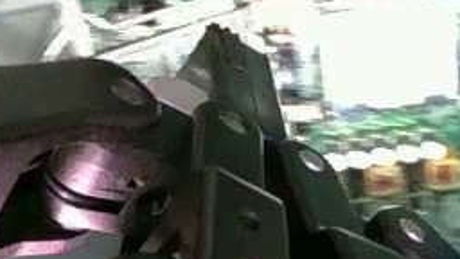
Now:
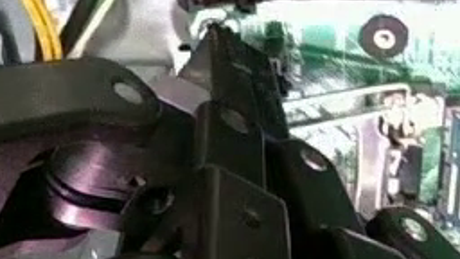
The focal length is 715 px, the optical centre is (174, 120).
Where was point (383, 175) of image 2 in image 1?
hidden
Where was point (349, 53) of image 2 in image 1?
out of view
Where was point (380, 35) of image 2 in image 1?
out of view
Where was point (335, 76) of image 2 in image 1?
out of view
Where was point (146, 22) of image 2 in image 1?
out of view
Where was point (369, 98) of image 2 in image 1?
out of view
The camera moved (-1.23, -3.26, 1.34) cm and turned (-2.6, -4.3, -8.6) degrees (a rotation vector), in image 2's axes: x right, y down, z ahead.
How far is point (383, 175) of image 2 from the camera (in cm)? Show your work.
Match in image 1: hidden, so can't triangulate
Depth by eye: about 19.5 cm
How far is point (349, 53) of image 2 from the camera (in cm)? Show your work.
Match in image 1: out of view, so can't triangulate
Depth by eye: about 18.2 cm
